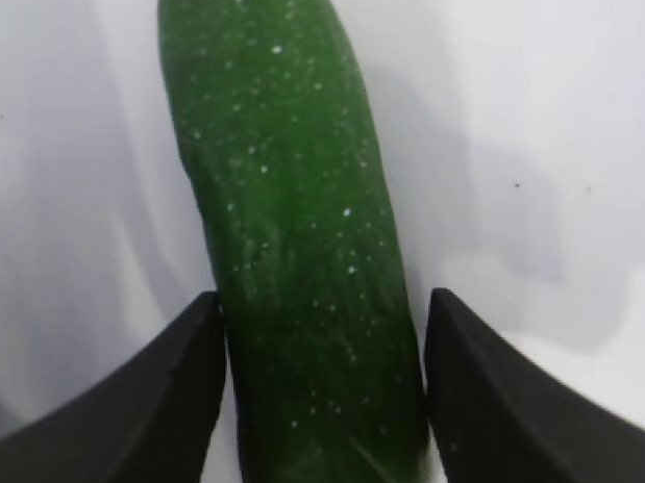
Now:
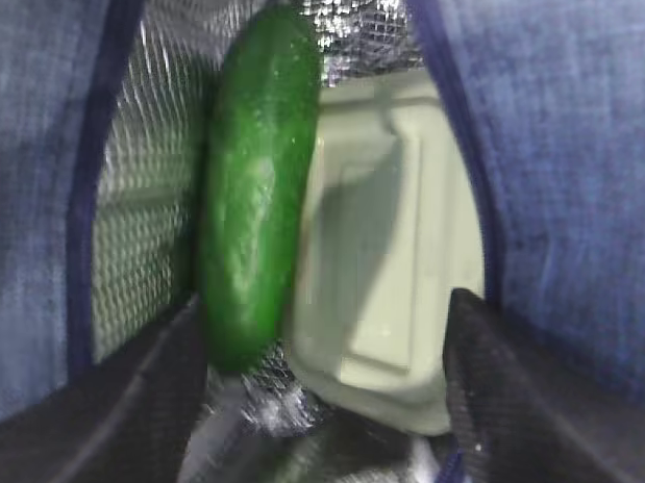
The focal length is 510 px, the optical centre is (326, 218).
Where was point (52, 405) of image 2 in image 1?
on the gripper
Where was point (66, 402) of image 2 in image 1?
on the gripper
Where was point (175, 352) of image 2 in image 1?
on the gripper
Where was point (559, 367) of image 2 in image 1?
on the gripper
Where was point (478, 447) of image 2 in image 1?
on the gripper
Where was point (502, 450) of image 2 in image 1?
on the gripper
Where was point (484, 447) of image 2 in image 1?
on the gripper
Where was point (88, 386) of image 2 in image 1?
on the gripper
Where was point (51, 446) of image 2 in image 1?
on the gripper
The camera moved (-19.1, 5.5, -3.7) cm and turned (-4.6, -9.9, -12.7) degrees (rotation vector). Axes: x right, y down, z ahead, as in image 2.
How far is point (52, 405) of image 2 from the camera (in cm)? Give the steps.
In image 1: it moves with the camera, so can't triangulate
Depth by eye ≈ 7.4 cm
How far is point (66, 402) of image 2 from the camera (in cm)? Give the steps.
In image 1: it moves with the camera, so can't triangulate
Depth by eye ≈ 7.5 cm
